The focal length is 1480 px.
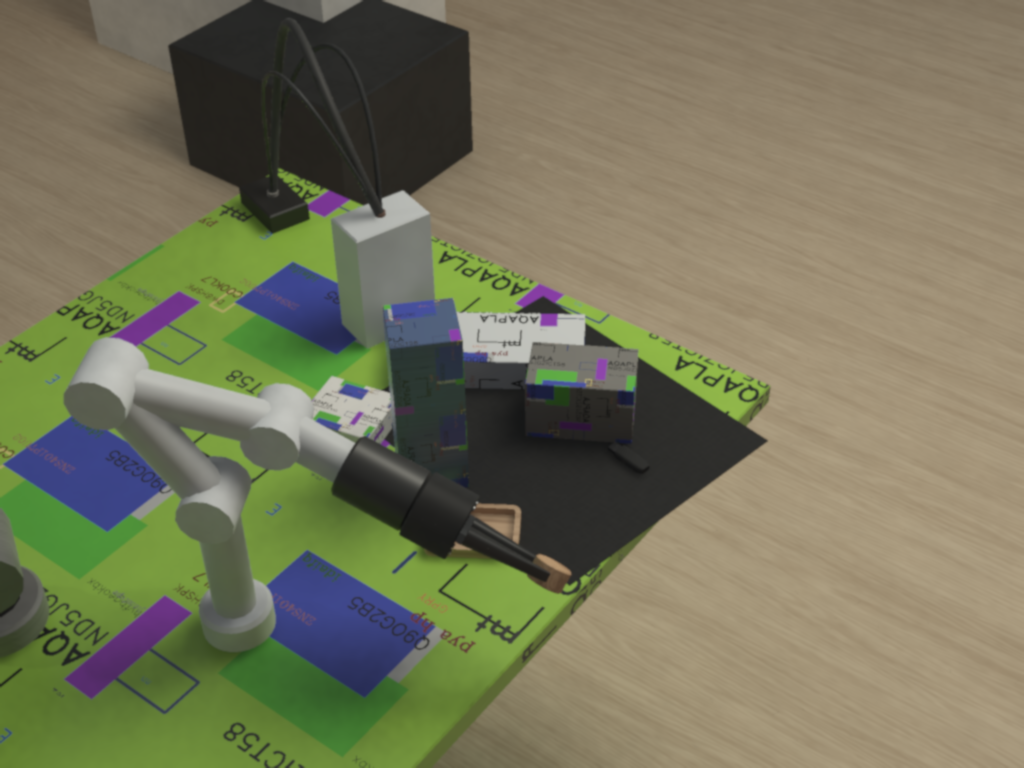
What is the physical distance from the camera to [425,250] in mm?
1716

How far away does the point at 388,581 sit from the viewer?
1476 millimetres

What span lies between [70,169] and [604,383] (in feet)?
6.649

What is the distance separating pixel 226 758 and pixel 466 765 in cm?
79.9

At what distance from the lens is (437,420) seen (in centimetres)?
150.2

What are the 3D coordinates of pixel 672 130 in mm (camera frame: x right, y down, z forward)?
(362, -572, 3330)

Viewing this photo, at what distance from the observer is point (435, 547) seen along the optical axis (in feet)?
4.210

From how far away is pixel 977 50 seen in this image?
11.777ft

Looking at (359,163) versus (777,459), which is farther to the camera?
(777,459)

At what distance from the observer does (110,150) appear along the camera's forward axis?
3294 millimetres

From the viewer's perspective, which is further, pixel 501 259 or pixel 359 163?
pixel 501 259

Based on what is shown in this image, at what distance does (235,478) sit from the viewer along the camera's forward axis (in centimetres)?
131.5

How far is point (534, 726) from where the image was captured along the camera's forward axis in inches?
83.42

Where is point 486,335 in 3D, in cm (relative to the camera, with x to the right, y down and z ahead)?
(-2.9, -5.6, 170.0)

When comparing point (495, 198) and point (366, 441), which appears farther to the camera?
point (495, 198)

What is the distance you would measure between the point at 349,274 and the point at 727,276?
4.478ft

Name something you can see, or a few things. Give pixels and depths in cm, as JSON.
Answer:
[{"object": "box", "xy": [581, 392], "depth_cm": 157.9}]

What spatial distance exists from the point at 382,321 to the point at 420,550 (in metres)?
0.341
